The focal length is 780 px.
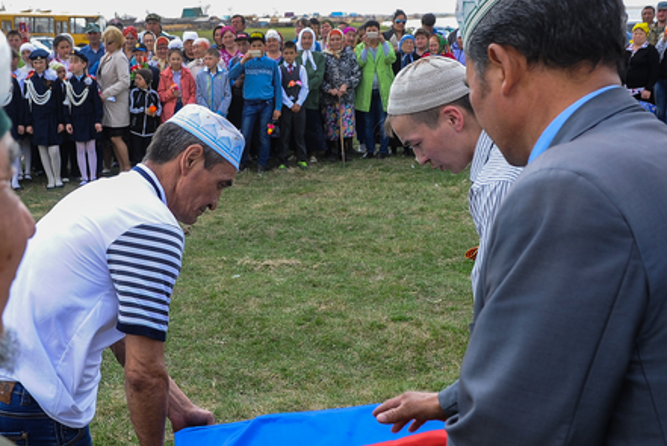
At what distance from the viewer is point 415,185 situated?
500 inches

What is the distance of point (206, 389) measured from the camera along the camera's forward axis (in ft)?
18.0

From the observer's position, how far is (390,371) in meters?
5.80

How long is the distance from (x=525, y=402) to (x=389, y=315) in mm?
5504

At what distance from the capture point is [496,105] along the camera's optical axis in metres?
1.83

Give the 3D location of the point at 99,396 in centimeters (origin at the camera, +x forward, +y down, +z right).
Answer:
(518, 119, -161)

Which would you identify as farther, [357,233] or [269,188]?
[269,188]

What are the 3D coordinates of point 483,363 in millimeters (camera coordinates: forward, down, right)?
(1514, 268, 281)

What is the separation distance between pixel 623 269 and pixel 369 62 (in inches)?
568

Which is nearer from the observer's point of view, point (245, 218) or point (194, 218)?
point (194, 218)

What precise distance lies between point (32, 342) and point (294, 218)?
8323mm

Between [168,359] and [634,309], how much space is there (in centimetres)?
493

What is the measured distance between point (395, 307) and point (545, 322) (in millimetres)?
5734

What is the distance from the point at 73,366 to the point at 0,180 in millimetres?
1664

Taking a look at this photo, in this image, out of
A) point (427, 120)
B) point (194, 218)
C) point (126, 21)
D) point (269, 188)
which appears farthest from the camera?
point (126, 21)

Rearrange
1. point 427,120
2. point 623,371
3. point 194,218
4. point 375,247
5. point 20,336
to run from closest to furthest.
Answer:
point 623,371 → point 20,336 → point 194,218 → point 427,120 → point 375,247

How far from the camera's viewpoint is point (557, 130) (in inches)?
67.5

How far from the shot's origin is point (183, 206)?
289cm

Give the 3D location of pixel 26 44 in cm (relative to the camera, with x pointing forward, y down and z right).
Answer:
(1459, -343, -588)

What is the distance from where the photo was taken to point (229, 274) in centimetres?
817

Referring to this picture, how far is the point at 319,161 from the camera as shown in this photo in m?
15.5

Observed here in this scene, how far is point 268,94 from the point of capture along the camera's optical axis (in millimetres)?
13976

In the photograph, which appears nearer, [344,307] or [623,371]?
[623,371]
